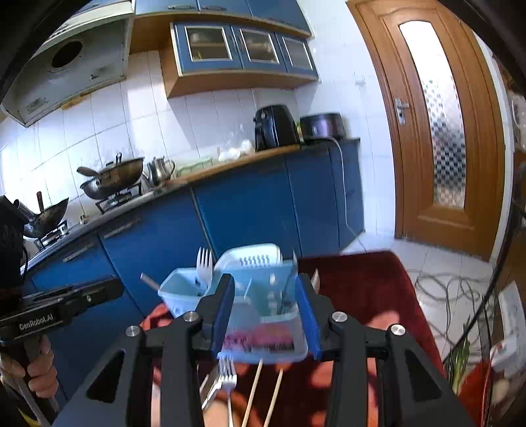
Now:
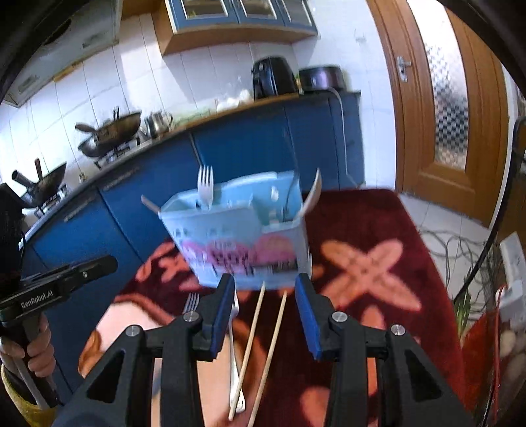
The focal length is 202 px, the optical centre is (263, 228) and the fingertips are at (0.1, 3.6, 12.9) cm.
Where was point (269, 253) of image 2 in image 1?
[267, 337]
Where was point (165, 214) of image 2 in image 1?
[164, 293]
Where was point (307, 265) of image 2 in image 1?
[304, 345]
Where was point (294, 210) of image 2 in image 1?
[292, 298]
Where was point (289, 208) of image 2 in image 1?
[288, 292]
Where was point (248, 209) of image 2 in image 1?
[246, 304]
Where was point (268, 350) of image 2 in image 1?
[265, 417]
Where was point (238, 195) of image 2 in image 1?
[237, 278]
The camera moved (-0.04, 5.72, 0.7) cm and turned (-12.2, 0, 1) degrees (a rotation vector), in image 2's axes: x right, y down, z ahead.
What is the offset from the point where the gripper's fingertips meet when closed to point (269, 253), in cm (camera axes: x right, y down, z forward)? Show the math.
In image 1: (267, 337)
Lens distortion: too large to triangulate
Depth by eye ≈ 24.9 cm
Right of the camera = (x − centre x) × depth ÷ focal length = (269 − 263) × 24.9 ÷ 202 = 0.7 cm
Down from the camera = (y − centre y) × depth ÷ focal length = (253 − 228) × 24.9 ÷ 202 = 3.1 cm
Offset = (right, down, depth) − fingertips = (0.7, 3.1, 24.9) − (0.1, 3.6, 12.9) = (0.6, -0.5, 12.0) cm
Is that point where the fingertips would close? no
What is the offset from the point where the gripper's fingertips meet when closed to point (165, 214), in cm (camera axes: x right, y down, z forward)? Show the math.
In image 1: (164, 293)
Lens distortion: too large to triangulate
Depth by eye ≈ 24.8 cm
Right of the camera ≈ -13.2 cm
Down from the camera ≈ -1.9 cm
Offset = (right, down, depth) − fingertips = (-13.2, -1.9, 24.8) − (0.1, 3.6, 12.9) = (-13.3, -5.5, 11.9) cm
Is that point where the fingertips would close? no
